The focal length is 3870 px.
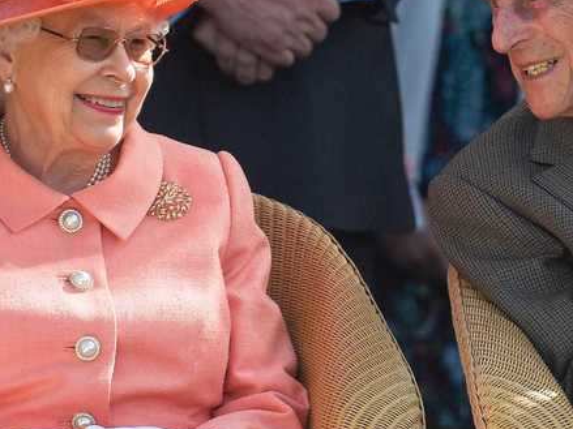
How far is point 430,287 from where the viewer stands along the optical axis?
40.0 feet

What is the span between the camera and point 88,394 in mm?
7748

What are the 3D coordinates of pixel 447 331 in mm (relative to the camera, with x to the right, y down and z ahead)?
(508, 372, 12255)

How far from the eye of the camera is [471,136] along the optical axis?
12.0 m

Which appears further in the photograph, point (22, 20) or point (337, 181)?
point (337, 181)

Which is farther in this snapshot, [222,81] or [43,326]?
[222,81]

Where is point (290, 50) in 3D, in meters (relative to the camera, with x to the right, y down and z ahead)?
(0.01, -0.41, 9.69)

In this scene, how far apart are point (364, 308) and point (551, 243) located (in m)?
0.44

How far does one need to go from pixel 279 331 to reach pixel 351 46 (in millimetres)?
1912

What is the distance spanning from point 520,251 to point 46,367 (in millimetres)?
1138

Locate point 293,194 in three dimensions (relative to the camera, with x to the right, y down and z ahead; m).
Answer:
(0.02, -0.05, 9.95)

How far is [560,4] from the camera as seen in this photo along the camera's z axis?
806 cm

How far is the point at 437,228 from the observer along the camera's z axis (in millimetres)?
8575

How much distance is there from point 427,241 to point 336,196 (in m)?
1.96

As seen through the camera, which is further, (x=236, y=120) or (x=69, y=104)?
(x=236, y=120)

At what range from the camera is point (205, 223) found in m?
8.23

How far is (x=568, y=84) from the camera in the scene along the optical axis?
321 inches

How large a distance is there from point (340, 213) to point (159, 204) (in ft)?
6.05

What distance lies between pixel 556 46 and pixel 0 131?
3.99 feet

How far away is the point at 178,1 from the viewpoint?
819 cm

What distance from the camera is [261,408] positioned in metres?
7.99
